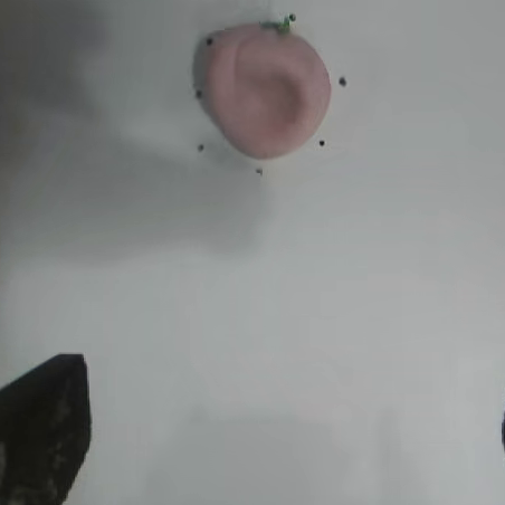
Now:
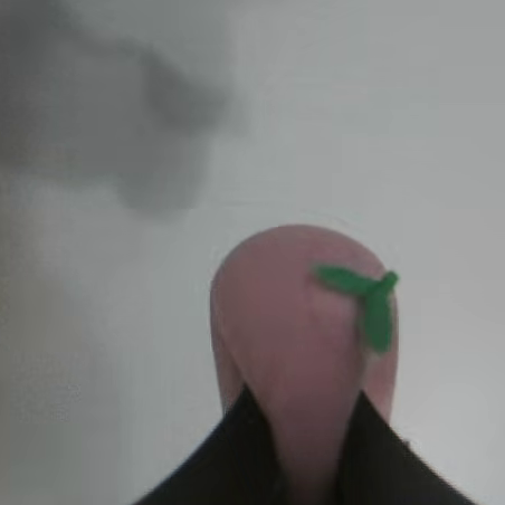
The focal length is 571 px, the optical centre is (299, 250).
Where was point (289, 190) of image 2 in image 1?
out of view
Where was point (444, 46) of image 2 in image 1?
out of view
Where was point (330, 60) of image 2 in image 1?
out of view
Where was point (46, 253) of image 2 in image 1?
out of view
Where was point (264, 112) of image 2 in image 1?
out of view
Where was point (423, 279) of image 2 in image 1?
out of view
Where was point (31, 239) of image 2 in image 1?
out of view
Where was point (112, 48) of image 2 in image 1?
out of view
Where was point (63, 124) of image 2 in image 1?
out of view
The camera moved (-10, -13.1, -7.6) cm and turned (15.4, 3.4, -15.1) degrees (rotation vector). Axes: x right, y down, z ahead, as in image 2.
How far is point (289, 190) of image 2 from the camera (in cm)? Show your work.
Same point in image 1: out of view, so can't triangulate
Estimated depth ≈ 38.4 cm
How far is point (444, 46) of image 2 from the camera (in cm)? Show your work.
Same point in image 1: out of view, so can't triangulate
Estimated depth ≈ 41.1 cm
